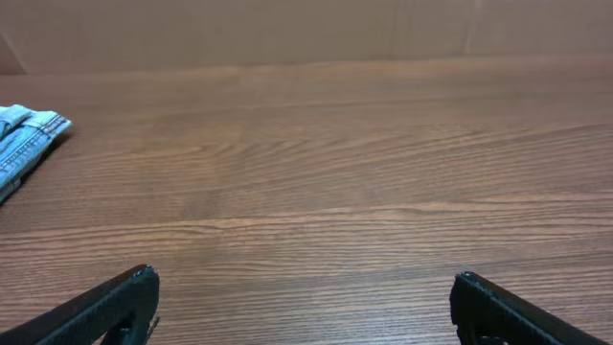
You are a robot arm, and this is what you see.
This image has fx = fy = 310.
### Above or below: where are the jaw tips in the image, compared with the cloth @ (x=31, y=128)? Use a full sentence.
In the image, the jaw tips are below the cloth @ (x=31, y=128).

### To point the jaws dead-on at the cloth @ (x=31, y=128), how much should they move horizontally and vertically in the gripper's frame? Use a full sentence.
The sideways and vertical offset from the gripper's axis to the cloth @ (x=31, y=128) is 32.7 cm to the left and 4.1 cm down.

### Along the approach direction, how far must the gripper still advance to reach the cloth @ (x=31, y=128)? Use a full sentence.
The approach-axis offset between the TCP and the cloth is 27.8 cm.

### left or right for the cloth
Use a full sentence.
Relative to the end effector, the cloth falls on the left.

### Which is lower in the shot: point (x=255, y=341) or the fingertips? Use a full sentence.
In the shot, point (x=255, y=341) appears lower than the fingertips.

